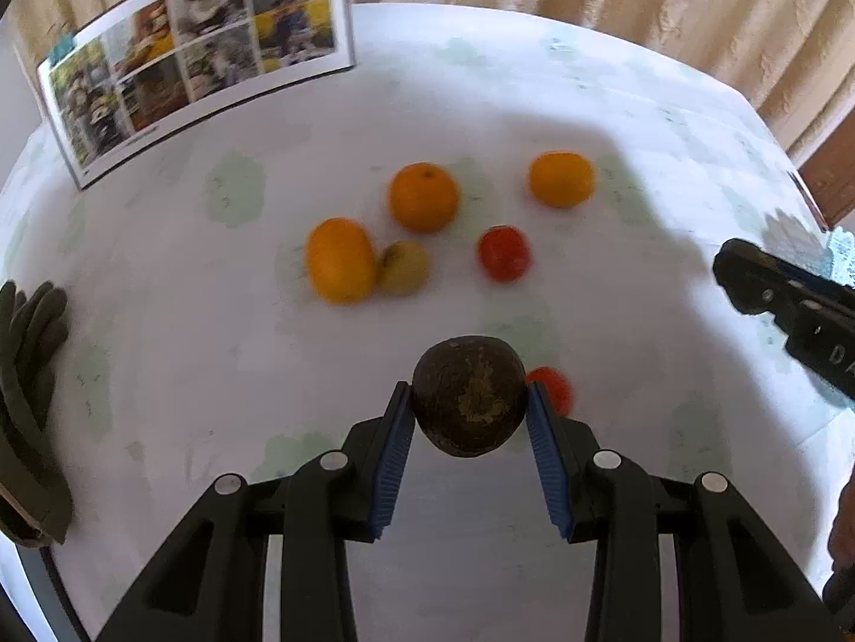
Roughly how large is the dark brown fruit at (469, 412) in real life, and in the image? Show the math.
Real size ≈ 3.9 cm
Opposite edges: (469, 335), (469, 456)
Apparent size = 456 − 335 = 121 px
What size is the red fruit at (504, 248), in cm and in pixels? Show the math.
Real size ≈ 2.9 cm
Opposite edges: (504, 226), (504, 282)
Apparent size = 282 − 226 = 56 px
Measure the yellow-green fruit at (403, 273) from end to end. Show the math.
Real size ≈ 2.6 cm
Opposite edges: (403, 241), (403, 295)
Apparent size = 295 − 241 = 54 px
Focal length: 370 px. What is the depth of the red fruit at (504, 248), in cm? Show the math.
Depth = focal length × real size ÷ apparent size = 370 × 2.9 ÷ 56 = 19.2 cm
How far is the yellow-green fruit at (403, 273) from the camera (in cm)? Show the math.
Depth = focal length × real size ÷ apparent size = 370 × 2.6 ÷ 54 = 17.8 cm
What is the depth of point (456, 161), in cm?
23.1
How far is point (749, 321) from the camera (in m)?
0.216
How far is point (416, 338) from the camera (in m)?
0.177
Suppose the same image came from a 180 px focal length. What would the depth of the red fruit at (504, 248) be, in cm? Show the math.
Depth = focal length × real size ÷ apparent size = 180 × 2.9 ÷ 56 = 9.3 cm
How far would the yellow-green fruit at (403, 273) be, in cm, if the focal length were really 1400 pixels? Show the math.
Depth = focal length × real size ÷ apparent size = 1400 × 2.6 ÷ 54 = 67.4 cm
